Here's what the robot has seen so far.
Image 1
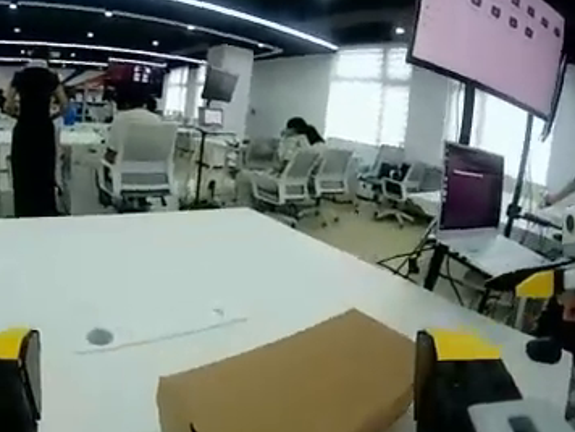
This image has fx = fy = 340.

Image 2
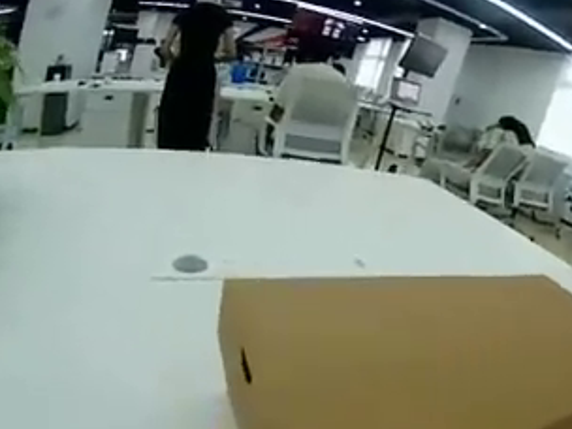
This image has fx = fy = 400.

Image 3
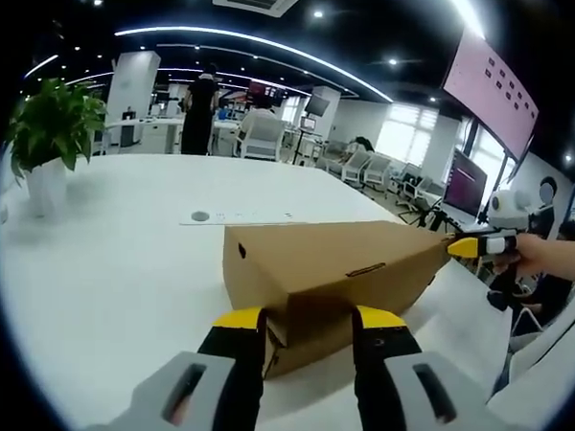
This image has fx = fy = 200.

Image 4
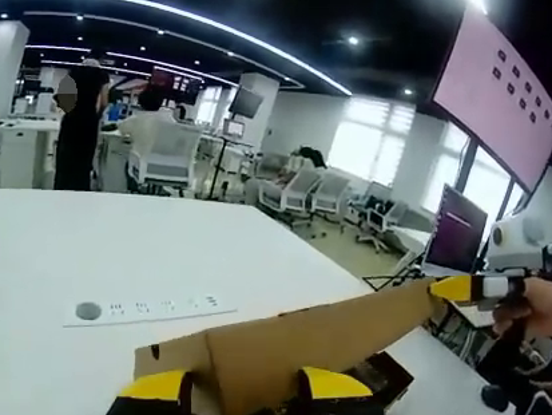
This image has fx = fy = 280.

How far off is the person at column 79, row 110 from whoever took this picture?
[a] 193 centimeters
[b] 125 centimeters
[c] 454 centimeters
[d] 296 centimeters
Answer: a
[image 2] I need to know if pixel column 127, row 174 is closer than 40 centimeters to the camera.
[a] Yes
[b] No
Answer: b
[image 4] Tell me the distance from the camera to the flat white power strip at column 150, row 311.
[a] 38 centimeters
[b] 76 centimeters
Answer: a
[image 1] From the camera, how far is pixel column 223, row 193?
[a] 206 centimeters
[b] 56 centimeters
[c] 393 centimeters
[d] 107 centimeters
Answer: c
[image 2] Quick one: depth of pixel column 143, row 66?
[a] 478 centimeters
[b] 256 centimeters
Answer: a
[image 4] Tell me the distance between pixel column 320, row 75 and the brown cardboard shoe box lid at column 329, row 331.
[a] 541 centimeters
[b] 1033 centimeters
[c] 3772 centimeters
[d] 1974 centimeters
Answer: a
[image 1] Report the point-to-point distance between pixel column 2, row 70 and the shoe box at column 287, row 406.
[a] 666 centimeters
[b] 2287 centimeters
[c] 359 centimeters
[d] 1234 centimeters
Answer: a
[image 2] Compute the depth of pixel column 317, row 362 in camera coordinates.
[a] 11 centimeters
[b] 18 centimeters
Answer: b
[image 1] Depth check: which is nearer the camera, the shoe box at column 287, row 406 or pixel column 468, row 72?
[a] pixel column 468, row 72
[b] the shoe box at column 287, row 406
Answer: b
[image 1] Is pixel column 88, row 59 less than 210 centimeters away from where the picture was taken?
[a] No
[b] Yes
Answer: a
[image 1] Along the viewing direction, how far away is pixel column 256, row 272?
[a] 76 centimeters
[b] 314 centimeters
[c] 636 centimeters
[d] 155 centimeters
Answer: a
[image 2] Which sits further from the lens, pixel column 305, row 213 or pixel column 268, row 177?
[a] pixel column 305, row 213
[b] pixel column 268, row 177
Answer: b
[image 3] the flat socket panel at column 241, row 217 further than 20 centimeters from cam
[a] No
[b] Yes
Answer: b
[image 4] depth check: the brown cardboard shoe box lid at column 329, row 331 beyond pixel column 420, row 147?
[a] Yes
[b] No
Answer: b
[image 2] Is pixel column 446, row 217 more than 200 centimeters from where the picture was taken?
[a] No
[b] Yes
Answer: a
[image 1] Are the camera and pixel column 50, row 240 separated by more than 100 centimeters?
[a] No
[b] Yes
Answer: a
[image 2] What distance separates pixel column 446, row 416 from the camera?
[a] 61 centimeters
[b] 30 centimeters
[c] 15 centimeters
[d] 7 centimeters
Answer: c
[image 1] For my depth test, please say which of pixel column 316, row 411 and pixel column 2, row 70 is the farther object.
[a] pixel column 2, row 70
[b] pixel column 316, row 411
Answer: a
